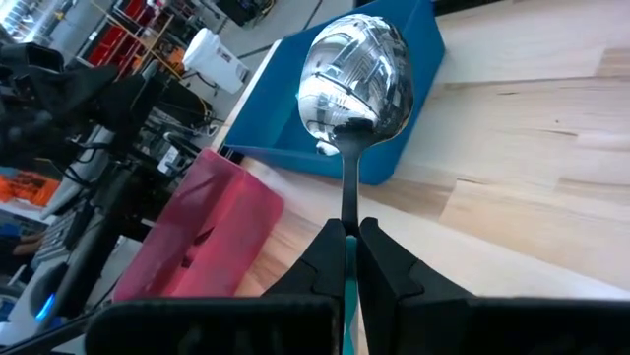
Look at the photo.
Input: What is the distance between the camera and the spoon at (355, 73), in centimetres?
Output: 10.3 cm
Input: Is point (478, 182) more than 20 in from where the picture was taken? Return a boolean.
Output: False
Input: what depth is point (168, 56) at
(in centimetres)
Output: 364.2 cm
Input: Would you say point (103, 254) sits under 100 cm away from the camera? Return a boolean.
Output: True
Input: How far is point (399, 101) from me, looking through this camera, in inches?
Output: 4.1 in
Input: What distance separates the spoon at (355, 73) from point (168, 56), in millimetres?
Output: 4165 mm
